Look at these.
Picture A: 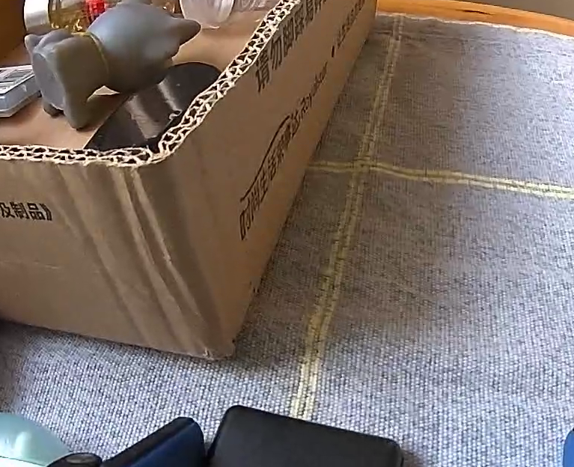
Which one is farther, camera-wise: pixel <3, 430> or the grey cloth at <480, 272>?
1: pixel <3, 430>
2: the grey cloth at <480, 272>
2: the grey cloth at <480, 272>
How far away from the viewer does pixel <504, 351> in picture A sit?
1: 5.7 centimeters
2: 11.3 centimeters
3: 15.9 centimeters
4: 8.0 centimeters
3: 15.9 centimeters
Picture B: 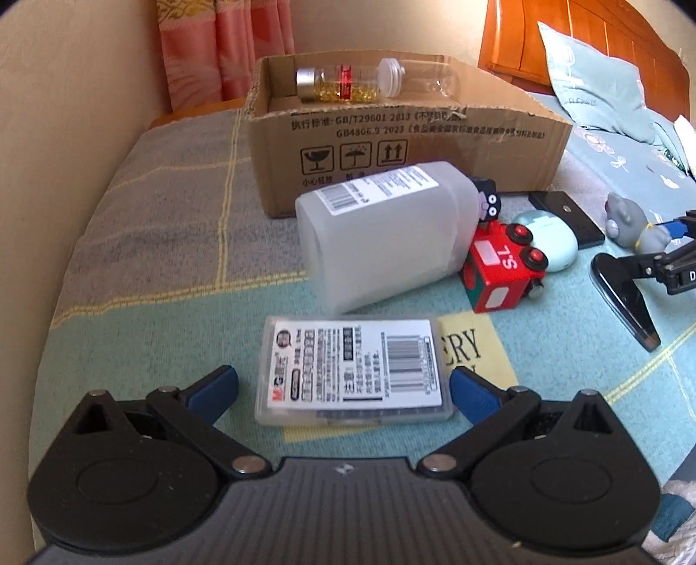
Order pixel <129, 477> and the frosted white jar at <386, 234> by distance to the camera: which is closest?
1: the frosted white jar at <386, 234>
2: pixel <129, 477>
2: pixel <129, 477>
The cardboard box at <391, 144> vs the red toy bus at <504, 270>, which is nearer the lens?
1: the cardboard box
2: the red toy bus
2: the red toy bus
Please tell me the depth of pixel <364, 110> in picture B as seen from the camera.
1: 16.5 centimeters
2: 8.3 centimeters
1: 16.5 centimeters
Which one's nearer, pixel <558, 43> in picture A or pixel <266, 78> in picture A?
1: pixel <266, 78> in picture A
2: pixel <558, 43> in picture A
1: pixel <266, 78> in picture A
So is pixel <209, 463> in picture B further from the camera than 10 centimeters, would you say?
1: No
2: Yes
1: No
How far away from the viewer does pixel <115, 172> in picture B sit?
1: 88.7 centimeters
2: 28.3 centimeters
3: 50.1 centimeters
2: 28.3 centimeters
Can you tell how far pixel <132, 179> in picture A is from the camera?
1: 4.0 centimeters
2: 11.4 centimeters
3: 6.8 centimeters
2: 11.4 centimeters
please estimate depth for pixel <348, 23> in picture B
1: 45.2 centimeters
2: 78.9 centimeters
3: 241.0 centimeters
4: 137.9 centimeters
2: 78.9 centimeters
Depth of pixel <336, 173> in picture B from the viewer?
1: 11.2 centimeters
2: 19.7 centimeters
2: 19.7 centimeters
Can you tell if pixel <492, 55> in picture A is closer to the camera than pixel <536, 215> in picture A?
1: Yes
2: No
2: No
